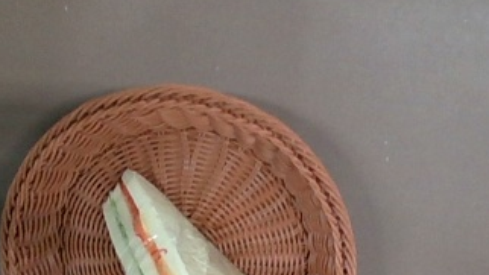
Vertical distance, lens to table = 50.1cm
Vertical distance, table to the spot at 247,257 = 1.8cm
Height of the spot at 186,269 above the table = 10.7cm
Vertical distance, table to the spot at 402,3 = 0.0cm
